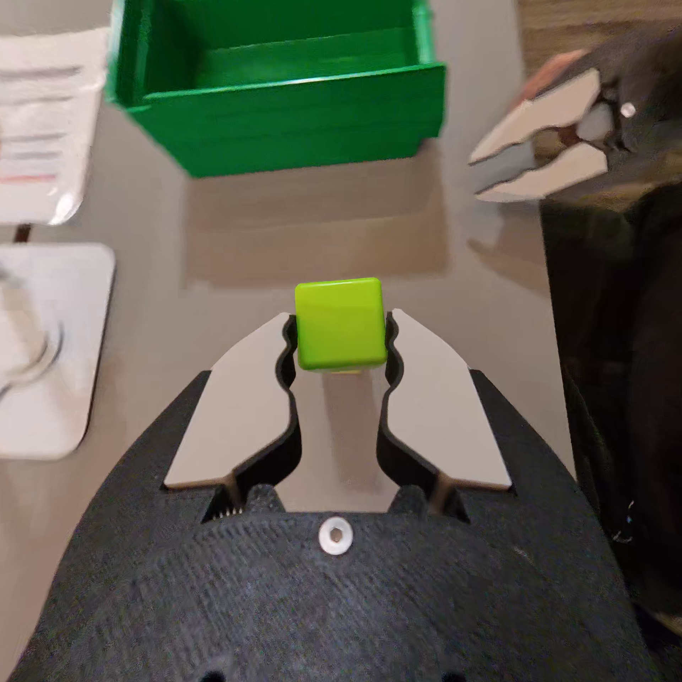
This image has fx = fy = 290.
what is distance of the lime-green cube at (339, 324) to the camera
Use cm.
I'd say 13.1 centimetres.
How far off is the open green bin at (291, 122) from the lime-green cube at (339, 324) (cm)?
Looks like 24.5 centimetres.
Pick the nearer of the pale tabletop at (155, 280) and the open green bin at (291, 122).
the open green bin
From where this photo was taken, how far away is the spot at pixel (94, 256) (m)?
0.324 metres, roughly.
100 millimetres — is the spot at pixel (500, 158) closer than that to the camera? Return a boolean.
false
